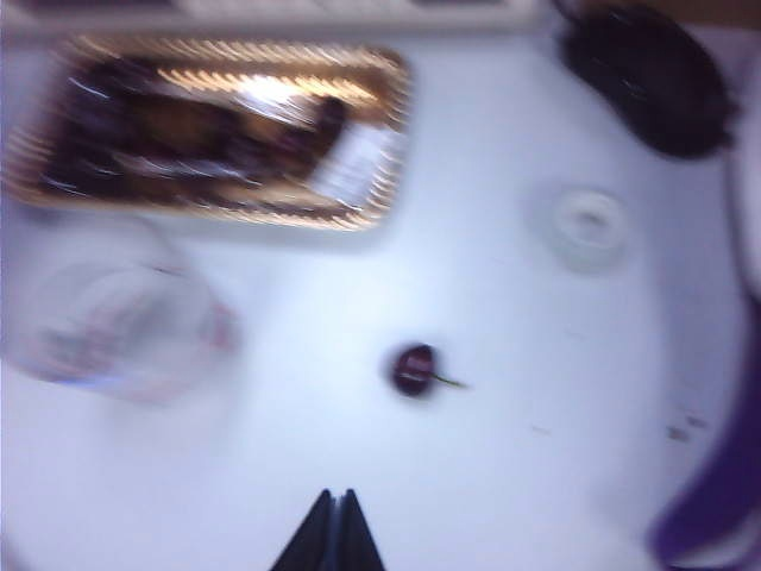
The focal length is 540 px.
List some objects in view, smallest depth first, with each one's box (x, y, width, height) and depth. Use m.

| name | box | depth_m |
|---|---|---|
| dark purple object | [650, 302, 111, 269] | 0.266 |
| dark red cherry | [392, 345, 73, 51] | 0.279 |
| white tape roll | [549, 189, 78, 82] | 0.312 |
| clear plastic container | [6, 217, 231, 185] | 0.320 |
| black computer mouse | [561, 6, 173, 152] | 0.321 |
| dark purple object | [275, 127, 39, 35] | 0.331 |
| dark purple object | [315, 98, 32, 42] | 0.334 |
| dark purple object | [225, 134, 50, 49] | 0.335 |
| dark purple object | [68, 79, 63, 70] | 0.346 |
| gold tray | [4, 36, 406, 195] | 0.359 |
| dark purple object | [89, 57, 69, 36] | 0.362 |

